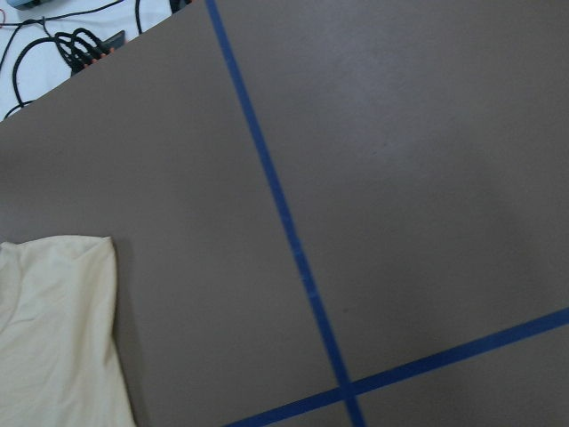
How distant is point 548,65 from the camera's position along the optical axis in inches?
12.43

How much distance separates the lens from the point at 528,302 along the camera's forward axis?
0.294 meters

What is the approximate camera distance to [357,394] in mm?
319

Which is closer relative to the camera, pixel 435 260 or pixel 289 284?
pixel 435 260

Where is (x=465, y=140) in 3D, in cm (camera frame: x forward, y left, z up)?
(32.5, -14.2, 5.7)

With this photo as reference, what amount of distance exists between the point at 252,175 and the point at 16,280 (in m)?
0.285

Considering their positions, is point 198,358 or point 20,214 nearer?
point 198,358

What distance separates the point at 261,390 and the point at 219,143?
22.5cm

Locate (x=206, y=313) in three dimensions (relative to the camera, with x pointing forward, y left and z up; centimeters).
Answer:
(36.8, 7.1, -9.1)

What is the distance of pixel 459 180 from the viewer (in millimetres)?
322

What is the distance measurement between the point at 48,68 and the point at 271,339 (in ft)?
1.808

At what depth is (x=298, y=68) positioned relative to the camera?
38.0 centimetres

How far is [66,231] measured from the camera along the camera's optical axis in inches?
16.96

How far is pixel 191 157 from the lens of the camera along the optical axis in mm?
399

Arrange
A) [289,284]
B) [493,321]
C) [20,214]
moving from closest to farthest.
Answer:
[493,321] < [289,284] < [20,214]

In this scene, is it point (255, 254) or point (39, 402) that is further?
point (39, 402)

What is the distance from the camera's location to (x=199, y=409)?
0.355 meters

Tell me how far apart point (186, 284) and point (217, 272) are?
3.3 cm

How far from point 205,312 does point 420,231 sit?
19.8 cm

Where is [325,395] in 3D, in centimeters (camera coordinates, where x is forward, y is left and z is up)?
(32.6, -3.2, -14.5)

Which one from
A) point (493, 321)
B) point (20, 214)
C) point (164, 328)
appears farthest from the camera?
point (20, 214)

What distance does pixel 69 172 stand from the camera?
0.443 metres
